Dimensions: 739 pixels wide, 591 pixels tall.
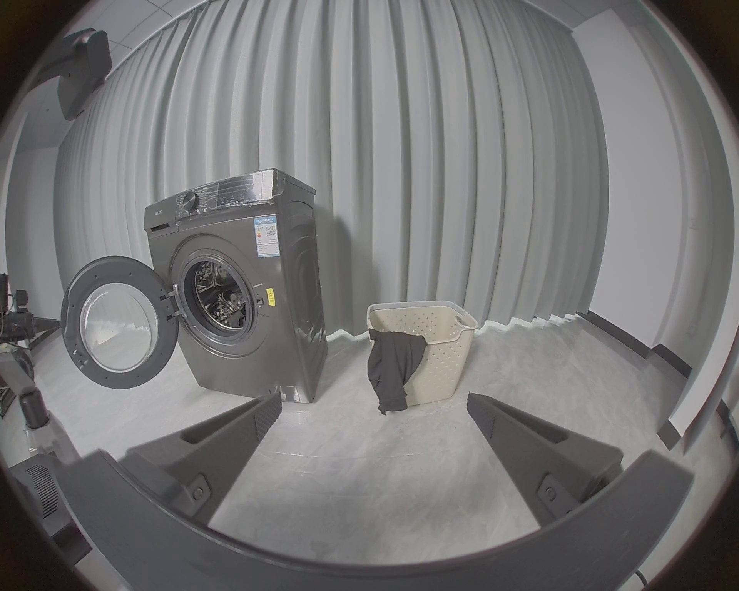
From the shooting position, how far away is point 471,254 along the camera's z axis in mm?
1116

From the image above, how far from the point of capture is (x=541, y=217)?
3.285ft

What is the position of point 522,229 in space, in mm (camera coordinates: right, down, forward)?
(946, -405, 1014)

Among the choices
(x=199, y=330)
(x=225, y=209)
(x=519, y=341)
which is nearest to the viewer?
(x=225, y=209)

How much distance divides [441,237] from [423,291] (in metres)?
0.331

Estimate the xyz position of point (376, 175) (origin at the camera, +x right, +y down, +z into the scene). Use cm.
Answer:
(3.7, -63.1, 96.0)

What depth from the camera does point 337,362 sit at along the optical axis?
3.303 feet

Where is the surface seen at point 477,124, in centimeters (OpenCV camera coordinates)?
(61.8, -97.8, 83.3)

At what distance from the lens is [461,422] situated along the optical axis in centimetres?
63.6

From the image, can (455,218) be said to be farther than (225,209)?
Yes

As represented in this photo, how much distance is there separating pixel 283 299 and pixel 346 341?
69.2cm

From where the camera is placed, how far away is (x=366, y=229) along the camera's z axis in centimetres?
104.5

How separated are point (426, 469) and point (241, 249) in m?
0.872

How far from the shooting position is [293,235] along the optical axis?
594mm

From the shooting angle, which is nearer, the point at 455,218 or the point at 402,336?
the point at 402,336

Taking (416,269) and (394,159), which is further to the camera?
(416,269)

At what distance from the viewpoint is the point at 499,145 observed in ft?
2.722

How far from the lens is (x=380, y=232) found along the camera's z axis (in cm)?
106.3

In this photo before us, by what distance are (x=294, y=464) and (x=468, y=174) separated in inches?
58.17

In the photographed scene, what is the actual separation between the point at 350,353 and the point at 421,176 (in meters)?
1.028

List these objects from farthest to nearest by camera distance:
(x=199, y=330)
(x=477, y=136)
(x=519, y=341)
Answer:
(x=519, y=341) → (x=477, y=136) → (x=199, y=330)

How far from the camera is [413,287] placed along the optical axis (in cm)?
116.1

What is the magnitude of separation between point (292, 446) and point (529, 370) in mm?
1151
